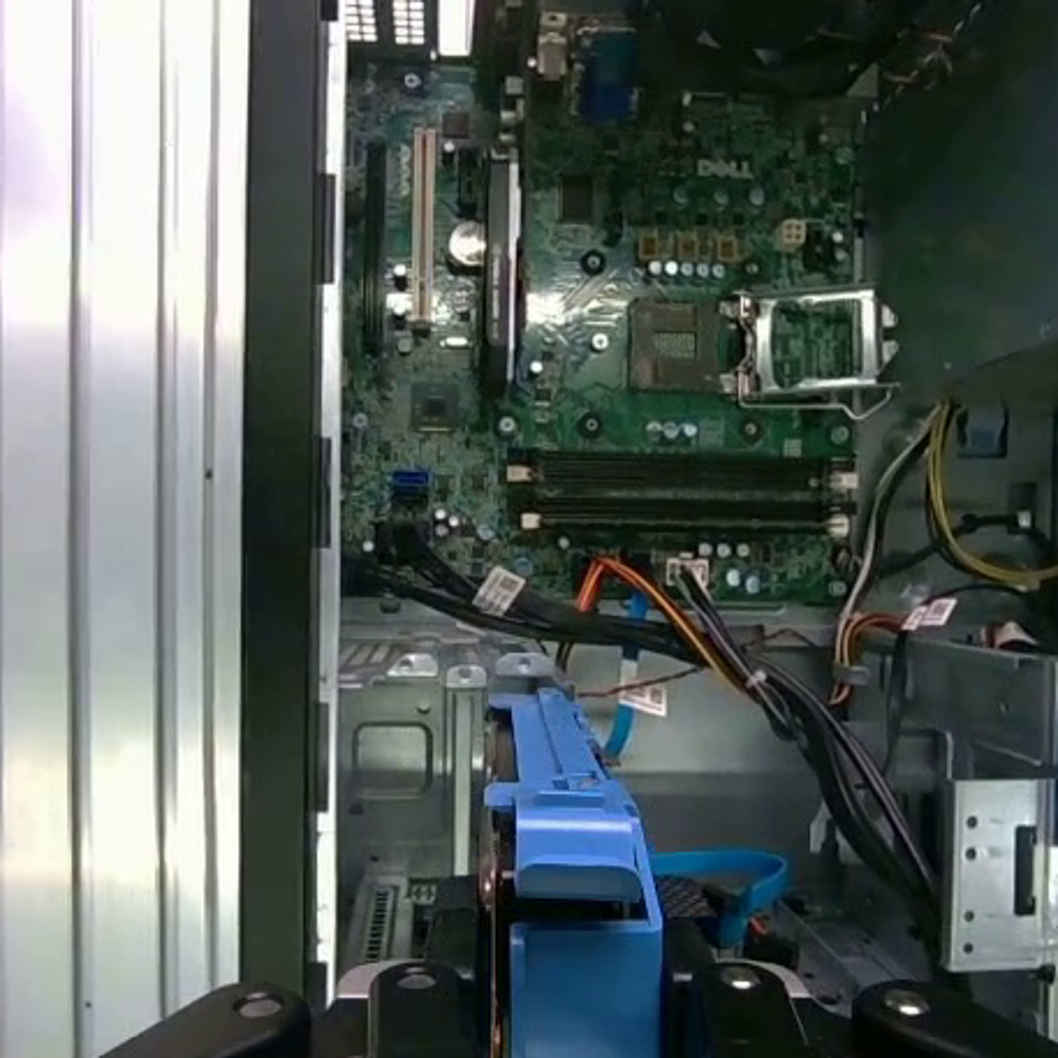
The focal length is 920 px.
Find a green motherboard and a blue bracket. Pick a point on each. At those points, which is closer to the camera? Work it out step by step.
Green motherboard: at (612, 441), depth: about 42.3 cm
Blue bracket: at (586, 971), depth: about 12.7 cm
Comparison: 12.7 < 42.3
Closer to the camera: blue bracket
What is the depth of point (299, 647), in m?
0.26
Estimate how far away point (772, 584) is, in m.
0.43
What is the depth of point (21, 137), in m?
0.42
